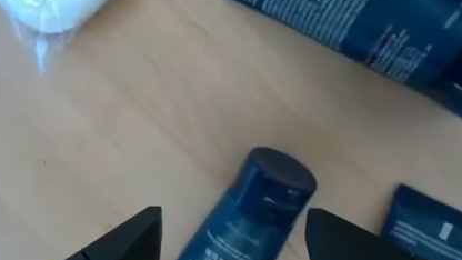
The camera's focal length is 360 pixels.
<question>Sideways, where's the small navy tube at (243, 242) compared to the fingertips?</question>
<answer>7 millimeters to the right.</answer>
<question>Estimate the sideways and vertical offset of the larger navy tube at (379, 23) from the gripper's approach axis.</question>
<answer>46 millimeters to the right, then 57 millimeters up.</answer>
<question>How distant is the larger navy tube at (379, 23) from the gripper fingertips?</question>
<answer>~77 millimeters.</answer>
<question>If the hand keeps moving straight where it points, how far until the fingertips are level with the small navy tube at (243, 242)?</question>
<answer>~25 millimeters.</answer>
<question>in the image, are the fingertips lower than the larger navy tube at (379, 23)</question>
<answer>Yes.</answer>
